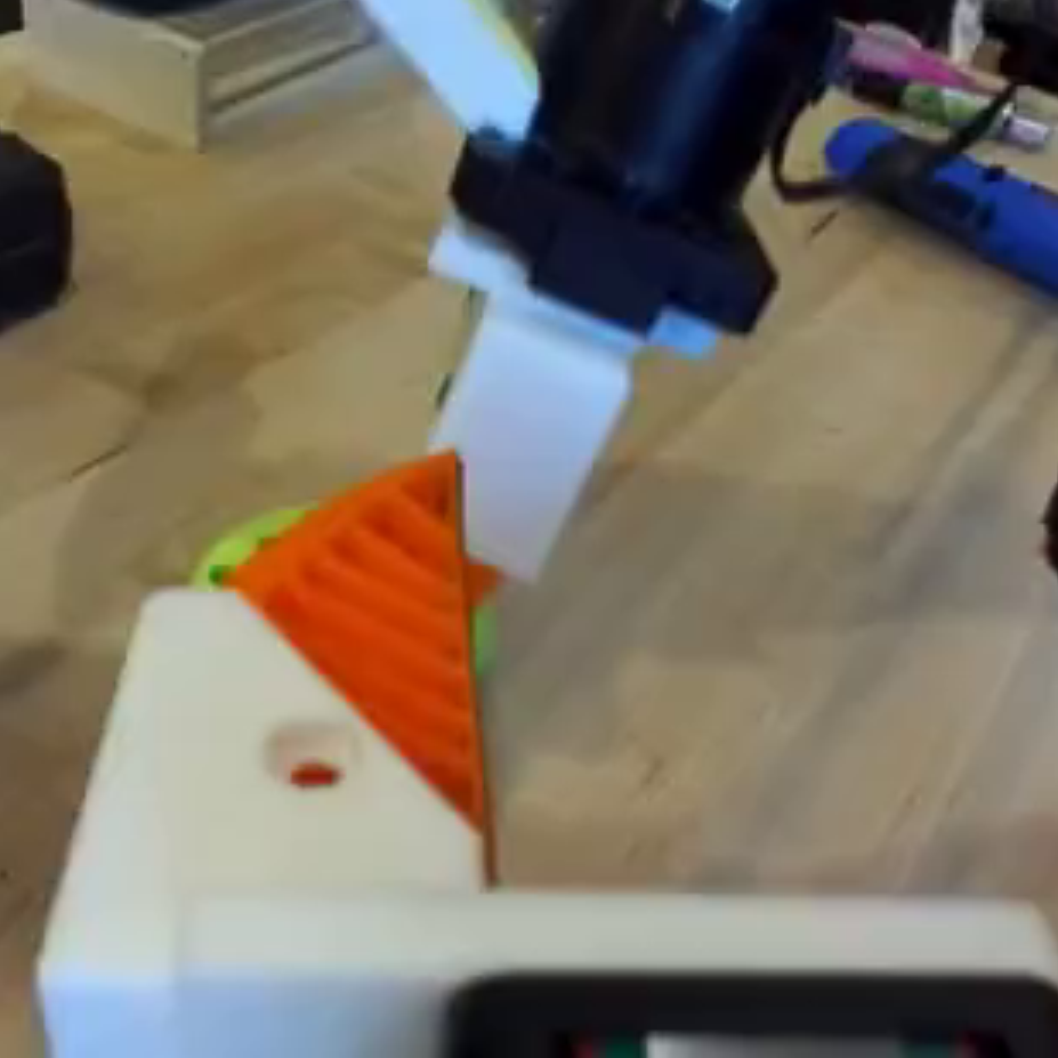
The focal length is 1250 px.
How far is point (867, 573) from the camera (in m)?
0.439
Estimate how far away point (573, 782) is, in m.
0.348
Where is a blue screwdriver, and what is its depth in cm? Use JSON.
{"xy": [1056, 241], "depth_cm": 61.2}
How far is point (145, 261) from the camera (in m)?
0.526
